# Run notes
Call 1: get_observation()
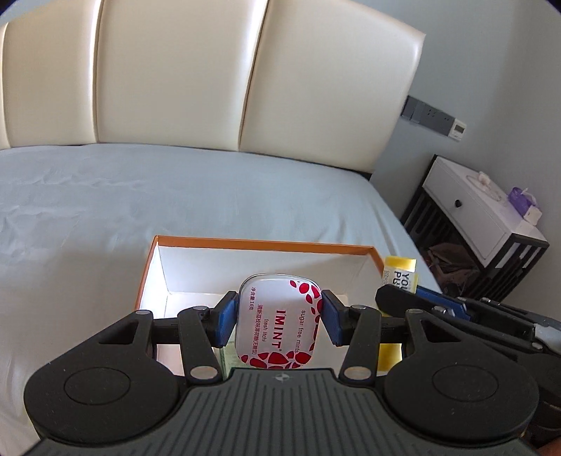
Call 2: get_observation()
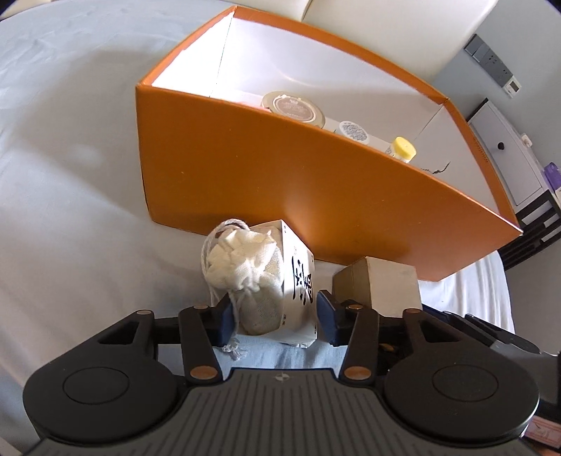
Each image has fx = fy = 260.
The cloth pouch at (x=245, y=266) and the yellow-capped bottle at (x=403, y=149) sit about 16.2 cm from each other.
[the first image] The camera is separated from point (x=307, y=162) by 77.2 cm.
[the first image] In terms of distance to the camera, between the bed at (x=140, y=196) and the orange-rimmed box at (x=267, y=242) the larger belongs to the bed.
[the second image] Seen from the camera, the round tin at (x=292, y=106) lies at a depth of 25.7 cm.
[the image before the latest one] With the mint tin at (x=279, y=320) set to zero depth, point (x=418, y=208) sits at 89.4 cm.
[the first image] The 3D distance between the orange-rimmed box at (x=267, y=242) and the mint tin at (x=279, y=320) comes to 18.9 cm.
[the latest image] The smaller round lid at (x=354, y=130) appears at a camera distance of 26.1 cm.
